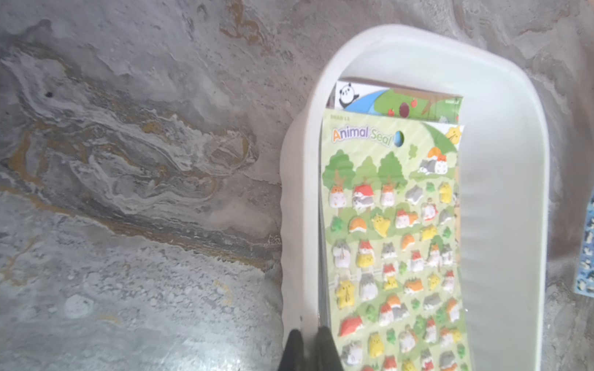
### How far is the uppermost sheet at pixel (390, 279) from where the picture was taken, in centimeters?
About 12.3 cm

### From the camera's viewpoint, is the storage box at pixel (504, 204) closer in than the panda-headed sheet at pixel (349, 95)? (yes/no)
No

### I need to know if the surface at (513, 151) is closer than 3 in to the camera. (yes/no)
No

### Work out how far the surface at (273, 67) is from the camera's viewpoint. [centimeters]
About 14.5 cm

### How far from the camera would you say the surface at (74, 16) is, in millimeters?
About 113 mm

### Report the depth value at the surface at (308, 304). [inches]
About 3.1 in

